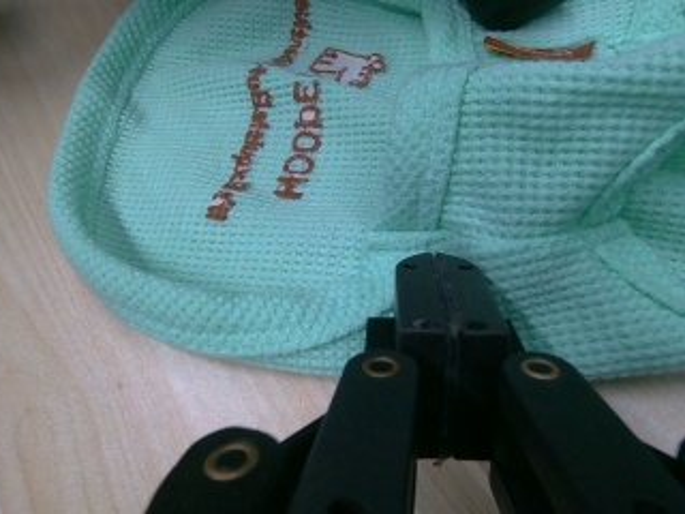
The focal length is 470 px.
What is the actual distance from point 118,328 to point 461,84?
0.361 ft

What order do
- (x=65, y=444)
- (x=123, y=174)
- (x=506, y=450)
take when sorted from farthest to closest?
(x=123, y=174)
(x=65, y=444)
(x=506, y=450)

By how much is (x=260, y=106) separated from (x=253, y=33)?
4.5 centimetres

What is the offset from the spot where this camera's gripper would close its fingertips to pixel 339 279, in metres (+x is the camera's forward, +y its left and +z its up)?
(-0.009, 0.020, 0.002)

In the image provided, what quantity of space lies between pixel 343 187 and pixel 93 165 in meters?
0.092

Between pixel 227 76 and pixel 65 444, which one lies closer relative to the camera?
pixel 65 444

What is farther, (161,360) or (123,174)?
(123,174)

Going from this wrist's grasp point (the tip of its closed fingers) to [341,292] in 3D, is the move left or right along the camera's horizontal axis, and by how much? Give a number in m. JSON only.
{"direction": "left", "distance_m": 0.020}

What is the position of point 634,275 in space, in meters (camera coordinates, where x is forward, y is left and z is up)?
(0.082, -0.054, -0.003)

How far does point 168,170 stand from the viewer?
153 millimetres

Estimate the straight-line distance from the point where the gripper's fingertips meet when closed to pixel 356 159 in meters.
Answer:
0.037

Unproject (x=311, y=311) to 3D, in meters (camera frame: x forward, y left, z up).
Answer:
(0.098, 0.006, -0.011)

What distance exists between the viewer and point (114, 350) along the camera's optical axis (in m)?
0.132

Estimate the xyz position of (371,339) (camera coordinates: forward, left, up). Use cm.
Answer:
(8.2, -0.5, -1.5)

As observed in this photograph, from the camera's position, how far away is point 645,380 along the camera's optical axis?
80 mm

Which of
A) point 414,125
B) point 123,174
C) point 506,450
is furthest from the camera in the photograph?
point 123,174

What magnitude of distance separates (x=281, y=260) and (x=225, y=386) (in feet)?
0.122

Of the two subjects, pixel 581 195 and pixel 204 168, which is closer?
pixel 581 195

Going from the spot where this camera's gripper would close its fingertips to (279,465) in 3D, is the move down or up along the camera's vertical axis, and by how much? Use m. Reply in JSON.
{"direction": "down", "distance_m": 0.018}

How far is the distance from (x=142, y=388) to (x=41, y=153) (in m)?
0.102

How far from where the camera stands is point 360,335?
0.094 meters

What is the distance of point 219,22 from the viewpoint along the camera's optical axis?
0.176 metres

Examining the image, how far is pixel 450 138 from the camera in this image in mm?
88

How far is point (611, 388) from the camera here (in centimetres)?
8.1

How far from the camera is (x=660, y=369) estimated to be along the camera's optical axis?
0.077 meters

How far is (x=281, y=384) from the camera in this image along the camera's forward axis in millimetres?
101

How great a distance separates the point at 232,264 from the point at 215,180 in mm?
32
